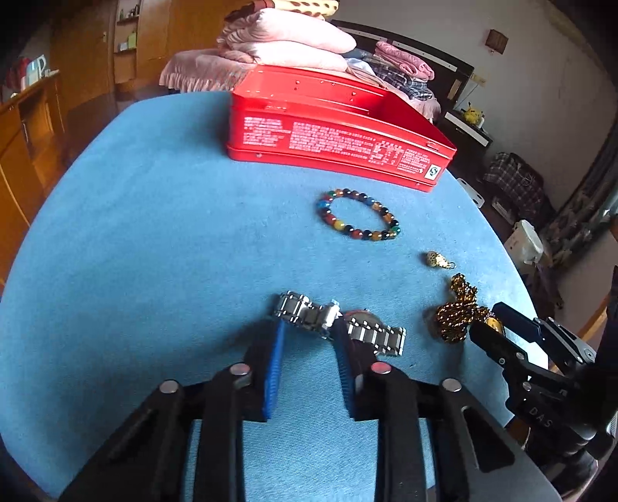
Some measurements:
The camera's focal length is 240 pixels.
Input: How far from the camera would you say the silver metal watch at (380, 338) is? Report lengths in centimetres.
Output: Looks like 12.8 cm.
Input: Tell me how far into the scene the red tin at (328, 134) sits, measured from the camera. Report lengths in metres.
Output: Depth: 0.197 m.
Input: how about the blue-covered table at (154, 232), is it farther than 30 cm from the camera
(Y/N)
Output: N
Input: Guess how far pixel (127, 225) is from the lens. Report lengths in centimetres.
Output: The camera is 14.2 cm from pixel (127, 225).
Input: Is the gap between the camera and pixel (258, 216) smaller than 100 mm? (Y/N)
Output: N
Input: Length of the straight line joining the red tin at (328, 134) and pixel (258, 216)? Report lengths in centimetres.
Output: They're about 10.4 cm apart.
